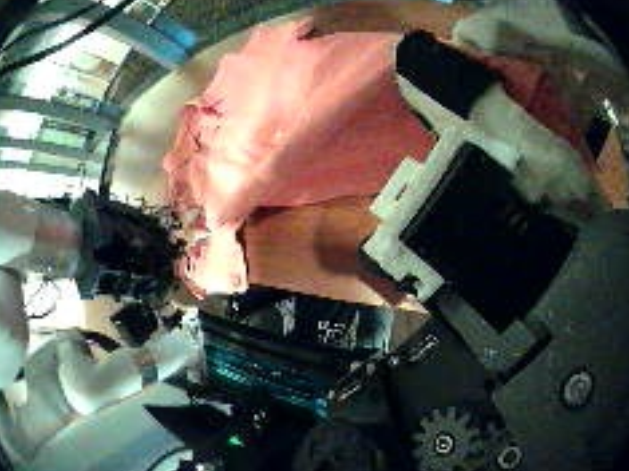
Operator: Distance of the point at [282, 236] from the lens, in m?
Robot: It's about 0.288 m away.
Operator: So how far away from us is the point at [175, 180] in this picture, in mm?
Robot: About 355 mm from the camera.
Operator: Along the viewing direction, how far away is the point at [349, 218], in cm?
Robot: About 25.8 cm from the camera.
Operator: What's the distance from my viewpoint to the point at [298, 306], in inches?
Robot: That's 28.6 in.
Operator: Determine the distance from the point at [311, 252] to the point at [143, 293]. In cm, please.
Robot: roughly 23.9 cm
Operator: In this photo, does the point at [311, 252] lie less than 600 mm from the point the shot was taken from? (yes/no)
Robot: Yes.
